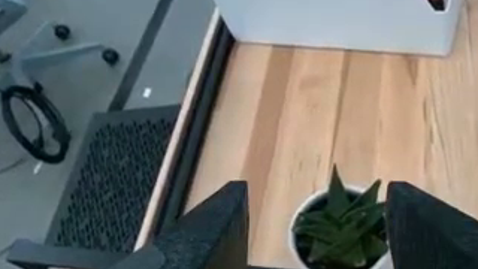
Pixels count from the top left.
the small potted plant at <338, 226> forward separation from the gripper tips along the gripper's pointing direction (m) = 0.192
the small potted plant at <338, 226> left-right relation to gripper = right
